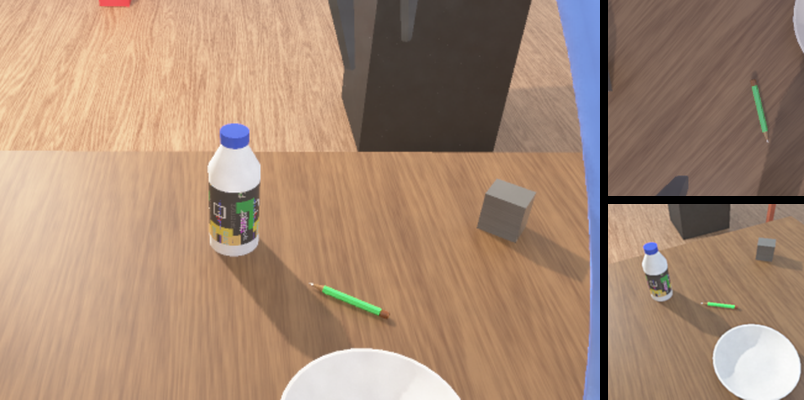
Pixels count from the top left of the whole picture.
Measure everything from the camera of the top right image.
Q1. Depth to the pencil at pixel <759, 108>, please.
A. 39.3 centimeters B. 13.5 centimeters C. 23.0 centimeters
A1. A.

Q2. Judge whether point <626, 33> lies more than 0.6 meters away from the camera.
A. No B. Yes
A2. A.

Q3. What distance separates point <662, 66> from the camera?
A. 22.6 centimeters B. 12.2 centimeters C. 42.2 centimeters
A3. C.

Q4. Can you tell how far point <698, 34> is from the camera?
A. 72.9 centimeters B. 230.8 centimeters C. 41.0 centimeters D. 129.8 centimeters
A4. C.

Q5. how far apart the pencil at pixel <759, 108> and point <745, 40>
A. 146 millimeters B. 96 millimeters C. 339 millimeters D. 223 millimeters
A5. B.

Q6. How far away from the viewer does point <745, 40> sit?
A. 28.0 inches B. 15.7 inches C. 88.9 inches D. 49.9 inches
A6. B.

